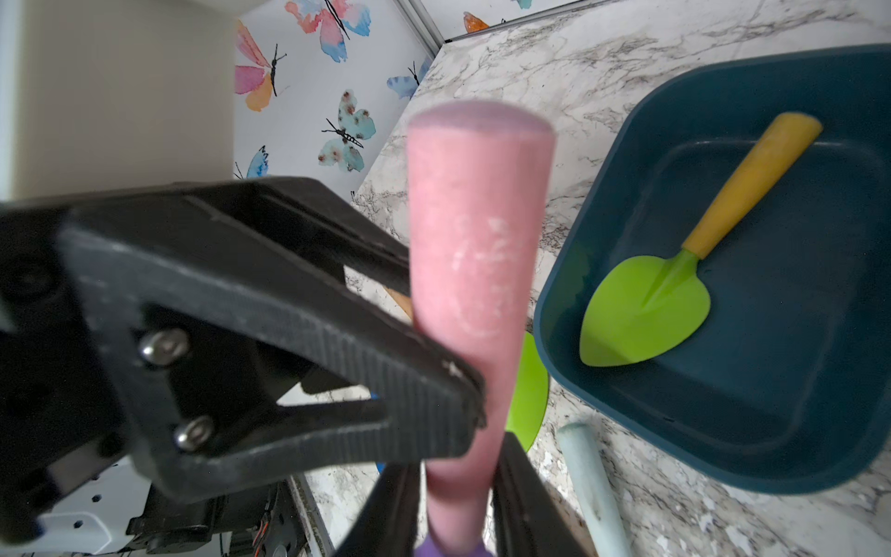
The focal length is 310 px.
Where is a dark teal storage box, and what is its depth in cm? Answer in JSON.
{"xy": [765, 401], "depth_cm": 19.2}
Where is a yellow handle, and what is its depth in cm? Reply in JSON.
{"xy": [793, 130], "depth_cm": 20.4}
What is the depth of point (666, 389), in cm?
22.2
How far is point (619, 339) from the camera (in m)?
0.243
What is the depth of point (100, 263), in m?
0.057
